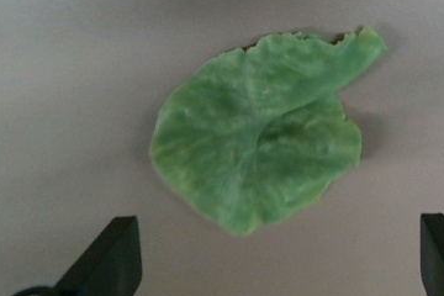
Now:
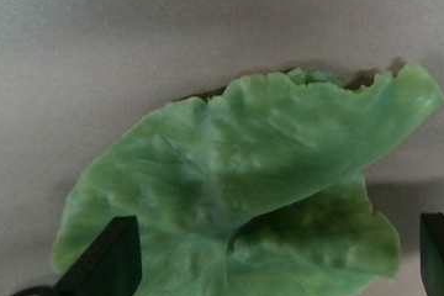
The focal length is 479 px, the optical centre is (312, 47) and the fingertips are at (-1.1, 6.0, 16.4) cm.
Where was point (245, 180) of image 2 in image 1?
[269, 96]
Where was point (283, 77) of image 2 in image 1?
[291, 35]
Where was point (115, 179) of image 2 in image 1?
[189, 100]
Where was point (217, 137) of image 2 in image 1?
[253, 71]
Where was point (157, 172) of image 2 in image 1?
[214, 95]
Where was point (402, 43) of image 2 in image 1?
[363, 16]
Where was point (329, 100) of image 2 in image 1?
[318, 49]
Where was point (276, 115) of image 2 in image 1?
[287, 58]
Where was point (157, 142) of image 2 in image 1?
[213, 78]
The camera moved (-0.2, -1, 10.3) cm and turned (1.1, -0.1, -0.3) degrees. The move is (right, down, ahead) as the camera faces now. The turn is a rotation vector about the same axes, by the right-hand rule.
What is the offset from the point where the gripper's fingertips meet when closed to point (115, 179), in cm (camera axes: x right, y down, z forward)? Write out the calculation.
Same point in image 1: (189, 100)
Lens distortion: small
Corrected for the turn = (189, 100) rotated by (-1.1, 0.1, 0.3) degrees = (189, 109)
Disparity in x = 189 - 115 = 74 px
Pixels from centre = 189 - 312 = -123 px
Depth = (focal length · move right - pixels from centre · move ahead) / disparity = (479 · (-0.2) - (-123) · 10.3) / 74 = (-95.8 - (-1266.9)) / 74 = 1171.1 / 74 = 15.8 cm
Right of the camera = (x - centre x) · depth / focal length = (115 - 312) · 15.8 / 479 = -6.5 cm
Down from the camera = (y - centre y) · depth / focal length = (179 - 47) · 15.8 / 479 = 4.4 cm
From the fingertips = (right, down, depth) - fingertips = (-6.5, 4.4, 15.8) - (-1.1, 6.0, 16.4) = (-5.4, -1.6, -0.6) cm
Between the fingers? no
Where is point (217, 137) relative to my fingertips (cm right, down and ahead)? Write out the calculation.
Same point in image 1: (253, 71)
Lens distortion: small
Corrected for the turn = (253, 71) rotated by (-1.1, 0.1, 0.3) degrees = (254, 80)
Disparity in y = 80 - 137 = -57 px
Pixels from centre = 80 - 47 = 33 px
Depth = (focal length · move down - pixels from centre · move ahead) / disparity = (479 · (-1) - 33 · 10.3) / (-57) = (-479 - 339.9) / (-57) = -818.9 / (-57) = 14.4 cm
Right of the camera = (x - centre x) · depth / focal length = (217 - 312) · 14.4 / 479 = -2.9 cm
Down from the camera = (y - centre y) · depth / focal length = (137 - 47) · 14.4 / 479 = 2.7 cm
From the fingertips = (right, down, depth) - fingertips = (-2.9, 2.7, 14.4) - (-1.1, 6.0, 16.4) = (-1.8, -3.3, -2.0) cm
Between the fingers? no
